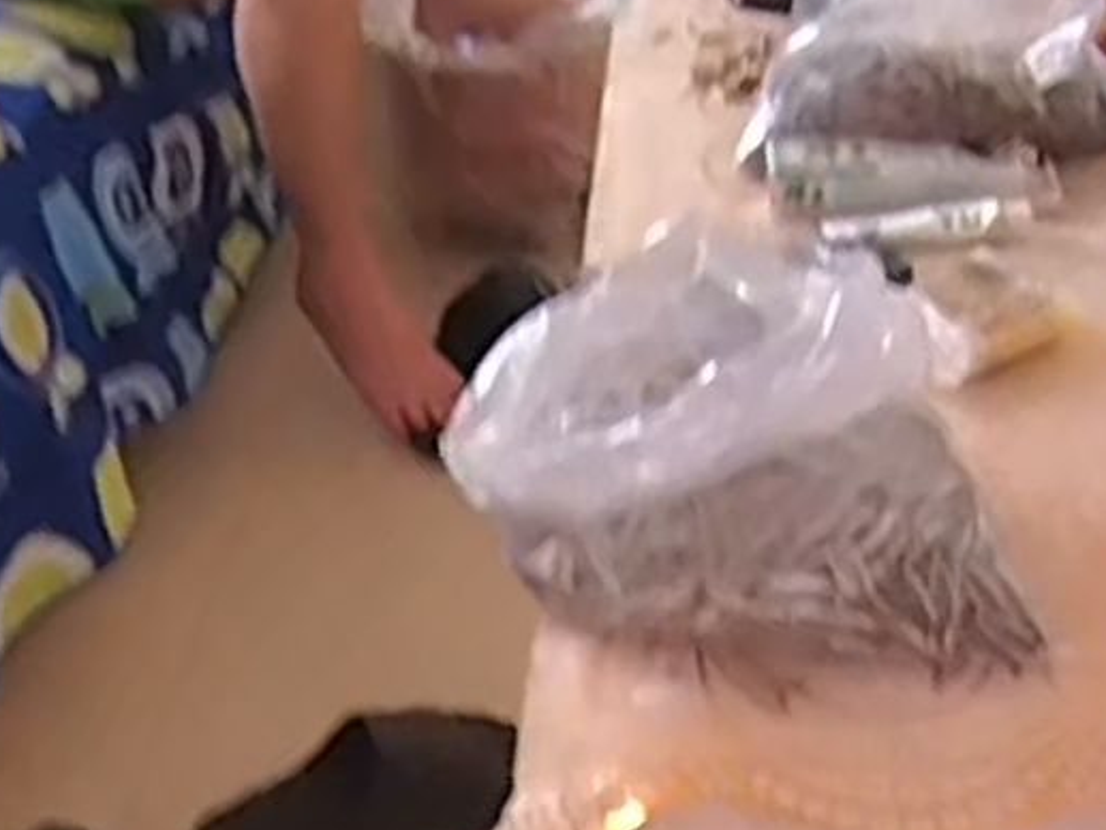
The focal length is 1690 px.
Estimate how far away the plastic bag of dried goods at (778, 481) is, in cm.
65.9
